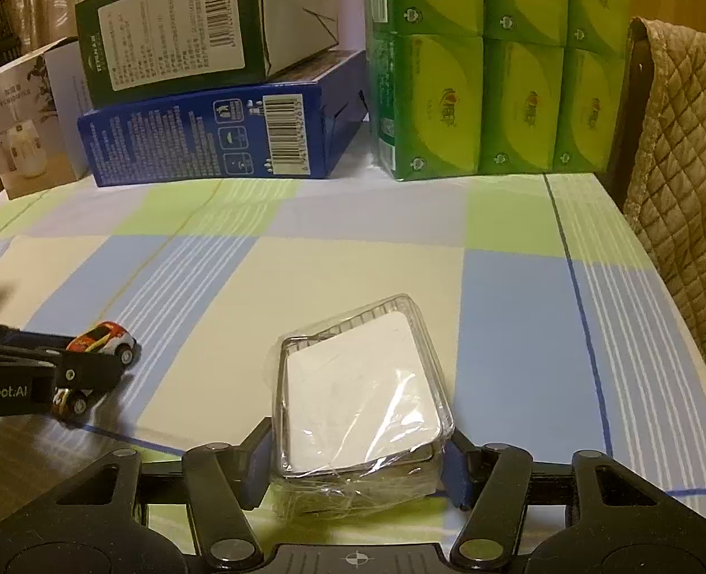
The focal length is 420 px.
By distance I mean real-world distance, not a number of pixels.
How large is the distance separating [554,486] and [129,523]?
0.087 metres

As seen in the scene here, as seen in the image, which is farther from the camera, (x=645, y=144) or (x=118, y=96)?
(x=645, y=144)

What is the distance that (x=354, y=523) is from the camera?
14.1 cm

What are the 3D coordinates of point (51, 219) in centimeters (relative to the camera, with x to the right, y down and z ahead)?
(-32.7, -8.2, 37.3)

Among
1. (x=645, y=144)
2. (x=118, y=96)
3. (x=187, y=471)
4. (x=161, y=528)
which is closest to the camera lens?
(x=187, y=471)

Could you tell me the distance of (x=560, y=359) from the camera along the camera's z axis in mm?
200

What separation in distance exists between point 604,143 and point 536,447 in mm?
358

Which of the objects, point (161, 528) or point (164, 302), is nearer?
point (161, 528)

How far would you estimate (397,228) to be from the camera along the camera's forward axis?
0.996ft

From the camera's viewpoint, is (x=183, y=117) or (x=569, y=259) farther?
(x=183, y=117)

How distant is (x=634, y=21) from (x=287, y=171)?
16.81 inches

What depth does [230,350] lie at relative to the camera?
0.217 meters

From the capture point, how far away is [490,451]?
0.093 m

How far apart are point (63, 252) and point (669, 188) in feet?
2.139

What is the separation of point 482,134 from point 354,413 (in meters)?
0.307

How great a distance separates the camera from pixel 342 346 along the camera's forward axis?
5.74 inches

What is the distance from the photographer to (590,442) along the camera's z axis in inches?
6.32

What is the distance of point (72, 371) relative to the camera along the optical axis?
16.5cm

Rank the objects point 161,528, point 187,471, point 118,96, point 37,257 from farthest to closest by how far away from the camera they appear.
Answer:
point 118,96 > point 37,257 > point 161,528 > point 187,471

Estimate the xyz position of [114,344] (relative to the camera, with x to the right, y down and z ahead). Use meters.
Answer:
(-0.127, 0.028, 0.200)

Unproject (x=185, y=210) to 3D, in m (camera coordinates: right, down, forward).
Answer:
(-0.144, -0.068, 0.345)

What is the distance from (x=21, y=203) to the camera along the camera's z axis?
42.7cm

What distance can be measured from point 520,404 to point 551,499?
0.105m
